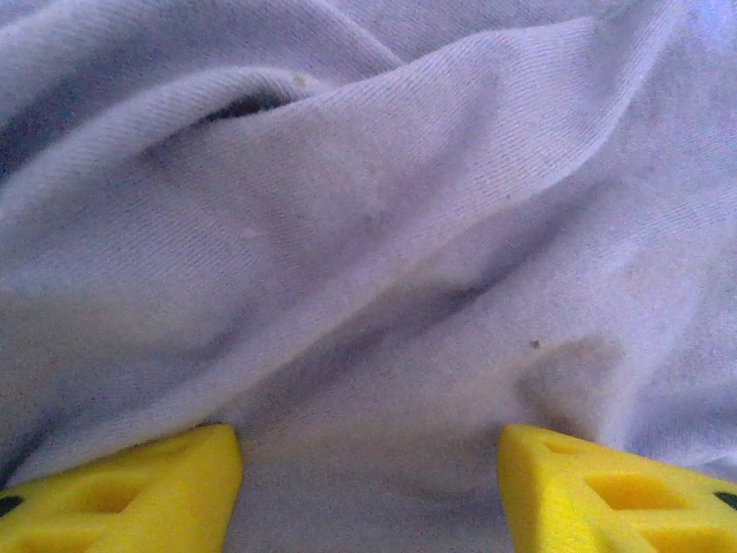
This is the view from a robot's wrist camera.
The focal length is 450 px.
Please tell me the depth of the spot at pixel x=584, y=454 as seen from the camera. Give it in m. That's 0.075 m.
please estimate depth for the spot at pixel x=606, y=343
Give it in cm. Roughly 8.5 cm from the viewpoint.
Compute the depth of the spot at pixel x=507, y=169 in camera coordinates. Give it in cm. I'd estimate 7.2 cm.
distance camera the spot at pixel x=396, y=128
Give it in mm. 70 mm or so.
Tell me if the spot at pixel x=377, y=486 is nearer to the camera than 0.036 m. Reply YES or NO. NO
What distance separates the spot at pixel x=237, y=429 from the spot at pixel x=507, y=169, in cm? I'd say 6.5 cm.
